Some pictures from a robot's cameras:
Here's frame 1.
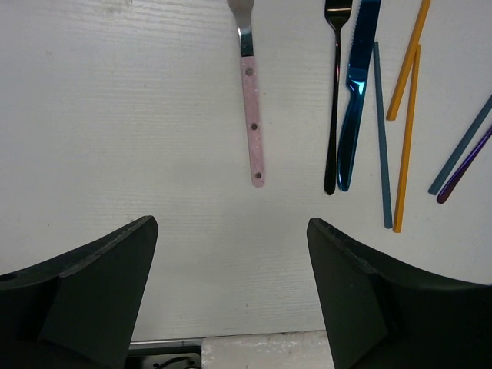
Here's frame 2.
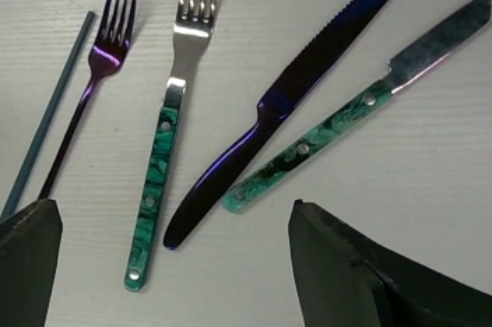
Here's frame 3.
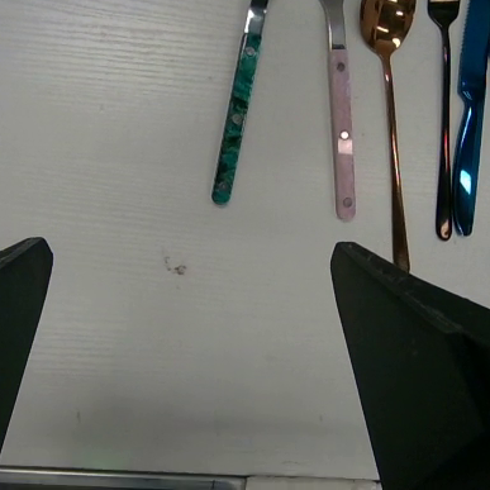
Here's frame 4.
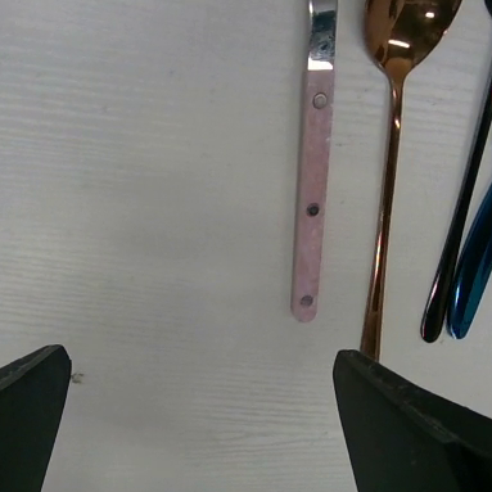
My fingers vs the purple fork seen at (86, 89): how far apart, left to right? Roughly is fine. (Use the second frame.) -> Compared with the fingertips, the purple fork seen at (86, 89) sits off to the side by 6 cm to the left.
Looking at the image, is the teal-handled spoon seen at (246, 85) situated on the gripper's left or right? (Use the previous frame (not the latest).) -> To center on the teal-handled spoon seen at (246, 85), the arm must translate right.
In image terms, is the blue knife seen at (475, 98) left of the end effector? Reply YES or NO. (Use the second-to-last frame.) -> NO.
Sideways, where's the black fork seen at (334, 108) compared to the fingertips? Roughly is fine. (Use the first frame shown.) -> The side offset from the fingertips to the black fork seen at (334, 108) works out to 9 cm to the right.
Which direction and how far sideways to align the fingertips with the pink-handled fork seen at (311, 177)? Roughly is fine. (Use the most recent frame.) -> Compared with the fingertips, the pink-handled fork seen at (311, 177) sits off to the side by 4 cm to the right.
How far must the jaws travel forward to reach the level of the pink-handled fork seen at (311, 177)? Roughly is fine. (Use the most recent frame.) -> Along the gripper's pointing direction, the pink-handled fork seen at (311, 177) lies ahead of the fingertips by 10 cm.
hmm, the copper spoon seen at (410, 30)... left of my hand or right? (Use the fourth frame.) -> To center on the copper spoon seen at (410, 30), the arm must translate right.
